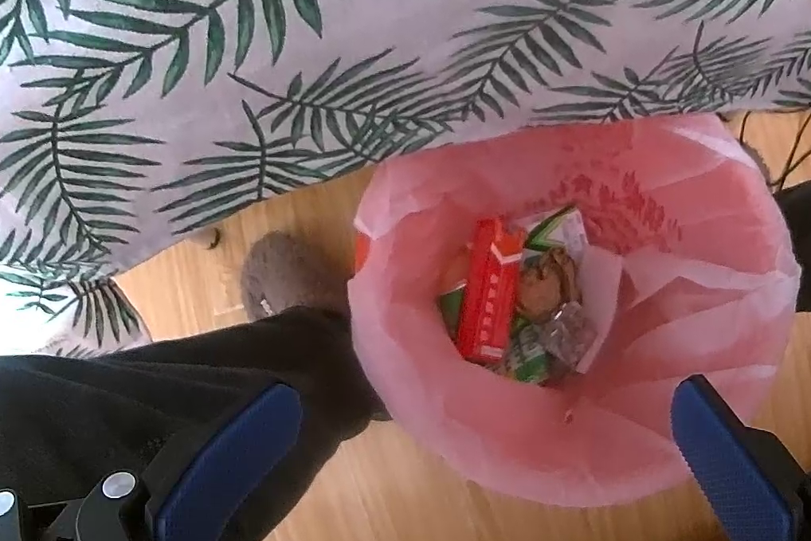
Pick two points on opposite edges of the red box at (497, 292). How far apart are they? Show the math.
Real size ≈ 5.4 cm
Opposite edges: (465, 287), (516, 296)
Size in pixels = √((516 - 465)² + (296 - 287)²) = 52 px
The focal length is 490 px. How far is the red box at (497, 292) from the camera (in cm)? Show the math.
Distance = focal length × real size / size in pixels = 490 × 5.4 / 52 = 50.9 cm
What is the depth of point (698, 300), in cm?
39.3
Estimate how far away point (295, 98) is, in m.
0.195
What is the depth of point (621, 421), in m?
0.396
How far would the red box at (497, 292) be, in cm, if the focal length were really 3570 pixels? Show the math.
Distance = focal length × real size / size in pixels = 3570 × 5.4 / 52 = 370.7 cm
